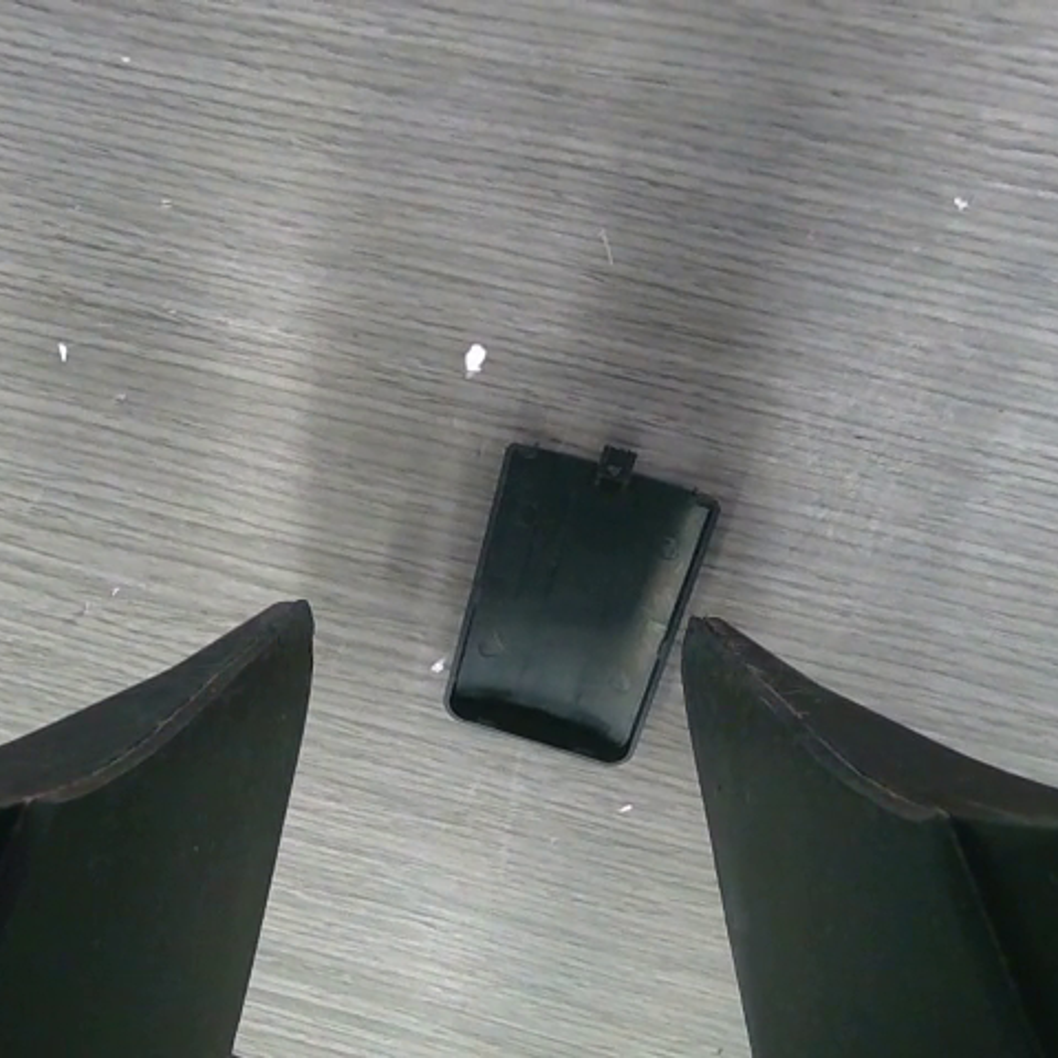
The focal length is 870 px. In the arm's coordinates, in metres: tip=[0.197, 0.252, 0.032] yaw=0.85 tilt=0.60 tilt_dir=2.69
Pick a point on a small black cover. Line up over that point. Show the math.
Small black cover: at (591, 549)
Going straight down, the gripper lands at: (509, 600)
Error right in the picture ≈ 0.016 m
Error up in the picture ≈ 0.011 m
Picture right, in the arm's axes = (cos(yaw), sin(yaw)) = (cos(0.85), sin(0.85)) = (0.660, 0.751)
Picture up, in the arm's axes = (-sin(yaw), cos(yaw)) = (-0.751, 0.660)
Move = error right × picture right + error up × picture up = 0.016 × (0.660, 0.751) + 0.011 × (-0.751, 0.660) = (0.002, 0.019) m
Target = tip + move = (0.197, 0.252) + (0.002, 0.019) = (0.199, 0.271) m
Length of the move = √(0.002² + 0.019²) = 0.019 m
Lined up already (within 0.02 m)? 0.019 < 0.02, so yes
